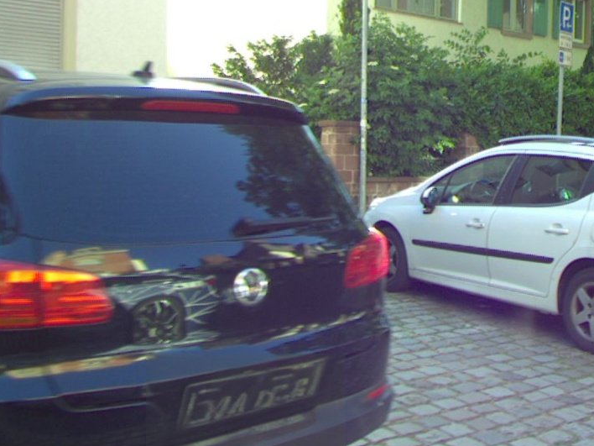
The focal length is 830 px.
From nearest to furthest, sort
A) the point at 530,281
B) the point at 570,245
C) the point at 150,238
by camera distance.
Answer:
the point at 150,238, the point at 570,245, the point at 530,281

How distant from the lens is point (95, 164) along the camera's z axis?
8.29 feet

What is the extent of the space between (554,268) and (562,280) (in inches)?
4.5

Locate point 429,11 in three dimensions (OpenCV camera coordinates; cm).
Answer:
(346, -525, 2093)

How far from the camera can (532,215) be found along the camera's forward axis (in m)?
6.37

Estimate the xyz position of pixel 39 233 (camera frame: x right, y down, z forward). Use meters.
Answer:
(-0.71, 0.03, 2.45)

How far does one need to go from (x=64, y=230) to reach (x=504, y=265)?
487cm

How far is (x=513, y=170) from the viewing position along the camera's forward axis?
263 inches

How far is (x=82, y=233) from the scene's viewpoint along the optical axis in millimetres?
2441

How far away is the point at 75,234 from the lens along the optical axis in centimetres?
244

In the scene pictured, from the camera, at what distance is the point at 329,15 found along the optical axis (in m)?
19.0

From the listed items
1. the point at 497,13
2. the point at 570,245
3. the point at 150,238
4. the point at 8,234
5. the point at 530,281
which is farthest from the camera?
the point at 497,13

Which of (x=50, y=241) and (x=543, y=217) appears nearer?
(x=50, y=241)

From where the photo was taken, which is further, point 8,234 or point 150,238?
point 150,238

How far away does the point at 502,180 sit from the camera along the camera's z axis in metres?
6.75

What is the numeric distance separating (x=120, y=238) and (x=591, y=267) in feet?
14.0

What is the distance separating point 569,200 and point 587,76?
47.3 feet

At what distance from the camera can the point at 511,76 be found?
17.0 m

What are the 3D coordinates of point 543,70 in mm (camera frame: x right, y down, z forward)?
(5663, -3361, 18400)

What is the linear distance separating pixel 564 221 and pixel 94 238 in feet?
14.6

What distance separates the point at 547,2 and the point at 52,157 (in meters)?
22.7

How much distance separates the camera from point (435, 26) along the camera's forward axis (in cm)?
2078
